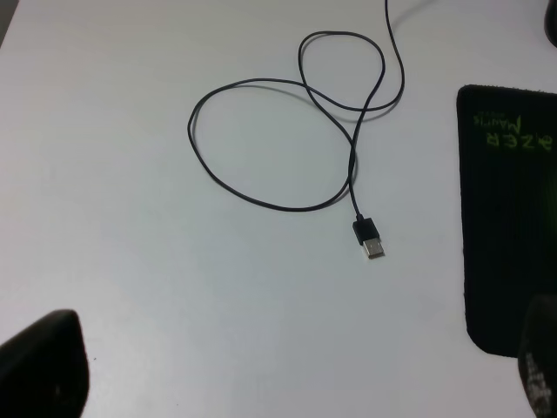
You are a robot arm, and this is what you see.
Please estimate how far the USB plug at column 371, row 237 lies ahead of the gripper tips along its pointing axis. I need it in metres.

Still 0.25 metres.

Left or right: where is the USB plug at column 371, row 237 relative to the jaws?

Looks like right.

